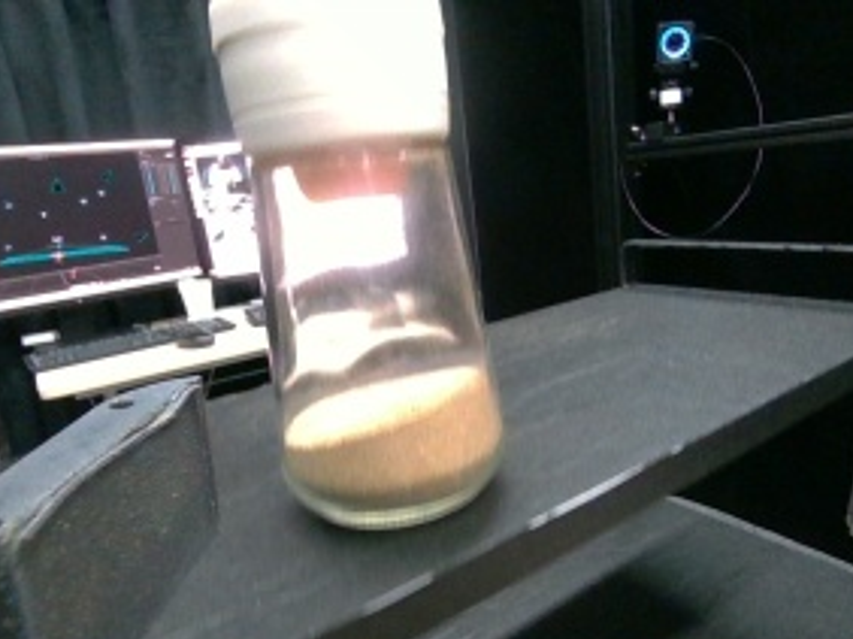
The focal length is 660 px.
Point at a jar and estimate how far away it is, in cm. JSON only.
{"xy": [373, 286], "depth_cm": 15.8}
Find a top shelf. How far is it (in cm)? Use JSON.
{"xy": [669, 377], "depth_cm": 27.8}
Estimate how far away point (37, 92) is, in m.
1.808
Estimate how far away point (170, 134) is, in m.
2.010
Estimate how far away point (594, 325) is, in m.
0.381
